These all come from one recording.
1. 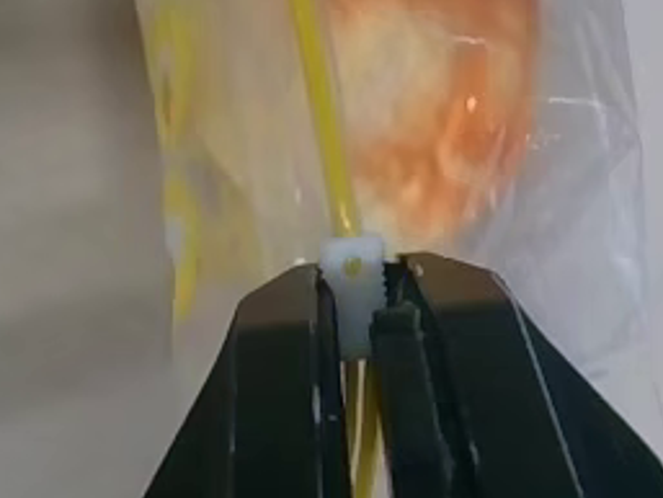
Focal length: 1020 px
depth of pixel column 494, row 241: 15.4cm
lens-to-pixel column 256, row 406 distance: 7.6cm
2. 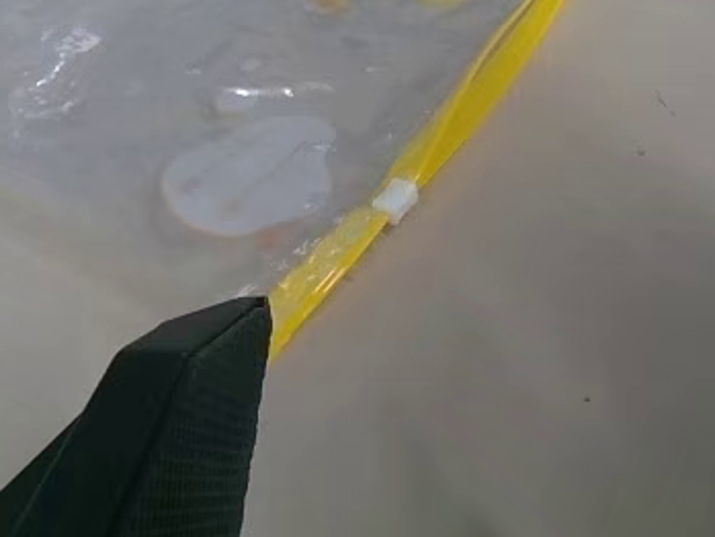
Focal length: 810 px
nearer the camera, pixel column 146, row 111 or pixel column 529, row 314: Pixel column 529, row 314
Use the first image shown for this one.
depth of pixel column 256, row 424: 7.4cm
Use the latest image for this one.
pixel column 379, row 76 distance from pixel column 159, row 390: 16.5cm
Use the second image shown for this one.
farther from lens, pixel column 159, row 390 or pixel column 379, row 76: Pixel column 379, row 76
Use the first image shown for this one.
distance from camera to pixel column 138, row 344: 15.0cm
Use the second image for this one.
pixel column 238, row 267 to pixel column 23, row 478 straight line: 11.8cm
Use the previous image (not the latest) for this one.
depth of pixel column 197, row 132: 13.6cm
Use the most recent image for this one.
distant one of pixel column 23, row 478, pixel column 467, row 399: Pixel column 467, row 399
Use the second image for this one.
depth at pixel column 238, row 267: 18.4cm
